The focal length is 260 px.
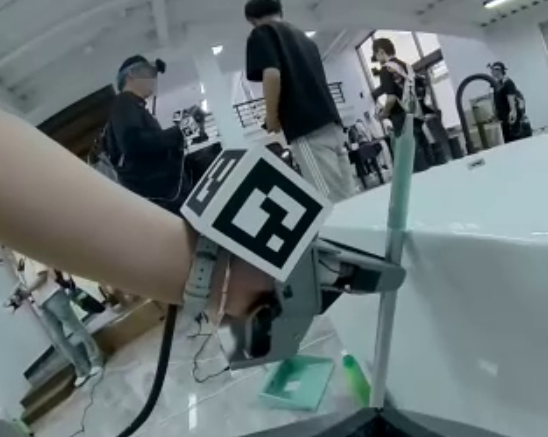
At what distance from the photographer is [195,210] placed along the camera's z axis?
20.3cm

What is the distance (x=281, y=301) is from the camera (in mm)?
200

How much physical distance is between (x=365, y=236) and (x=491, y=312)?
0.191 metres

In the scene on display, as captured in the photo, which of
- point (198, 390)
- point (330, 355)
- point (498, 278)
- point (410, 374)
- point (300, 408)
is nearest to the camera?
point (498, 278)

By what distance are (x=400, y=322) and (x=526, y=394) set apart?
0.201m

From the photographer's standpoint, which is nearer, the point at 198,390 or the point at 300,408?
the point at 300,408

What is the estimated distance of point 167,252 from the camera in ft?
0.716

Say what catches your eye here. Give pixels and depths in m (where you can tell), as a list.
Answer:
- tub (526, 259): 0.125 m
- handle (386, 329)

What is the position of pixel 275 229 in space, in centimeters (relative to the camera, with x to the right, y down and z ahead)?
(0.1, 0.8, 18.7)

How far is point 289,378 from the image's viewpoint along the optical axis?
87.9 cm

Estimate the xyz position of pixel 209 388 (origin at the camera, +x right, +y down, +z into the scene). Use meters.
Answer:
(-0.354, 0.749, 1.124)

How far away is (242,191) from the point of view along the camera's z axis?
187 mm

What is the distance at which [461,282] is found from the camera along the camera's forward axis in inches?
7.65

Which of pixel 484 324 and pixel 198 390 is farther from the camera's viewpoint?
pixel 198 390

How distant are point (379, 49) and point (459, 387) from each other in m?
2.861

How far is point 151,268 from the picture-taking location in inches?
8.51

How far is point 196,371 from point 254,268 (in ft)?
4.618

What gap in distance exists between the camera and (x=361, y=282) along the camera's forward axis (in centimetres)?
22.0
